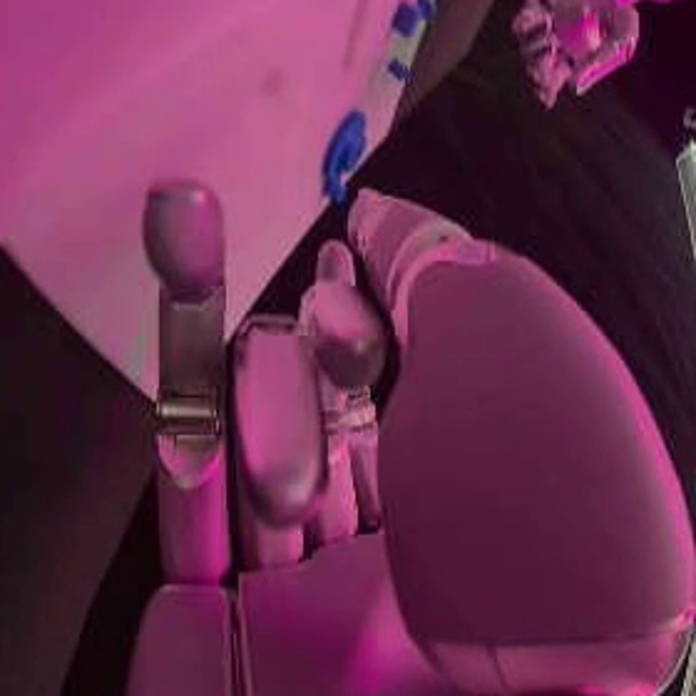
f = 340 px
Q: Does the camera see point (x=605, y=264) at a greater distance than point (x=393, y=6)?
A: yep
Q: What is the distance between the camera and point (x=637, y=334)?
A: 0.995m
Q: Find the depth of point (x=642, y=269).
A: 1.095m
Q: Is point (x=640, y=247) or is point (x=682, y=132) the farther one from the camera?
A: point (x=682, y=132)
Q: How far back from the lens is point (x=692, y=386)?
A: 1.091m
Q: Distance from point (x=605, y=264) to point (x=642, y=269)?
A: 0.350m
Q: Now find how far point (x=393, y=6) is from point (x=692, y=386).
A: 1.906m
